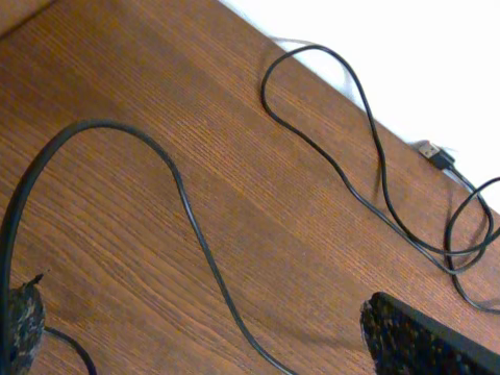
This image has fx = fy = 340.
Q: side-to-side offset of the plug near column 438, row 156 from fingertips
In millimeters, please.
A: 204 mm to the right
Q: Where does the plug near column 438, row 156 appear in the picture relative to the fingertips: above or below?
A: above
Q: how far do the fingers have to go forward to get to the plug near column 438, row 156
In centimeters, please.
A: approximately 21.3 cm
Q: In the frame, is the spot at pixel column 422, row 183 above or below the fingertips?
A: above
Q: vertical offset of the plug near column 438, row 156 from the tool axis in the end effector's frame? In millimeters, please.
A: 35 mm down
